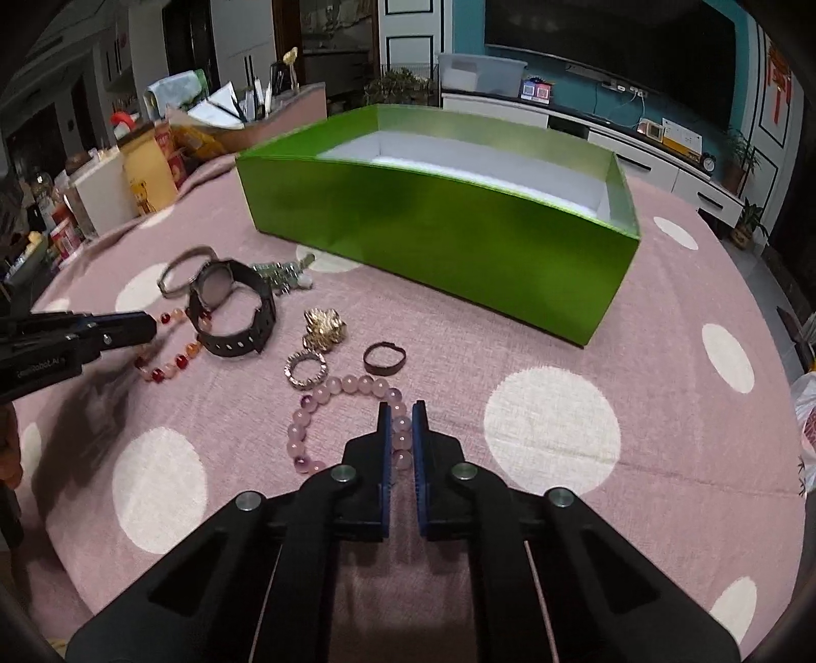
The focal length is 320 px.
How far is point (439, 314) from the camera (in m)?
0.179
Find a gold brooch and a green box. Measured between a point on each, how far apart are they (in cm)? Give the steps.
Gold brooch: at (324, 325), depth: about 15.9 cm
Green box: at (516, 220), depth: about 13.0 cm
Gap in the image plane: about 10.4 cm
Depth gap = 15.9 - 13.0 = 2.9 cm
Total distance = sqrt(gap in the image plane^2 + depth gap^2) = sqrt(10.4^2 + 2.9^2) = 10.8 cm
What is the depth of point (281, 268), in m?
0.192
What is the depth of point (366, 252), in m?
0.201
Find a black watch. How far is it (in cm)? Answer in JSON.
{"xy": [217, 277], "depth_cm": 17.9}
